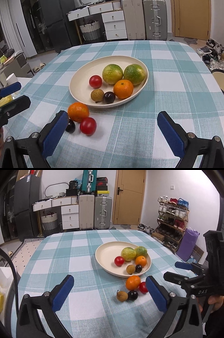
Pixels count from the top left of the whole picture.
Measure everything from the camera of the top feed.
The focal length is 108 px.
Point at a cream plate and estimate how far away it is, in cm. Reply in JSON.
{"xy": [80, 82], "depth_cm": 29.8}
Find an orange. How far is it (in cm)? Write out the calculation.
Position in the image: (123, 88)
Endpoints: (116, 96), (131, 82)
Size in the image = √((131 − 116)² + (96 − 82)²) = 21 px
Real size ≈ 4.2 cm
Distance = focal length × real size ÷ size in the image = 108 × 4.2 ÷ 21 = 21.6 cm
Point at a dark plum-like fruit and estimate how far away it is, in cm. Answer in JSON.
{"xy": [109, 97], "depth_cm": 21.5}
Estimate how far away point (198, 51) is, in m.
1.03
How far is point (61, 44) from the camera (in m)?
2.06
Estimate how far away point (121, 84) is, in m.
0.22
